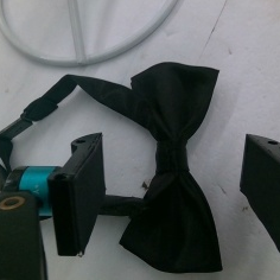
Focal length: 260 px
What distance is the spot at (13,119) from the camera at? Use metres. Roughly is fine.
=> 0.16
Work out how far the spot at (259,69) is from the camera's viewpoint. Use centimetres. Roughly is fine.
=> 13
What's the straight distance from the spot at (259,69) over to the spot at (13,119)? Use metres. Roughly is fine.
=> 0.15
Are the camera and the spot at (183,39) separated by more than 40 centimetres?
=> no
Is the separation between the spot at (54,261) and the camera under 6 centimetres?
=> no
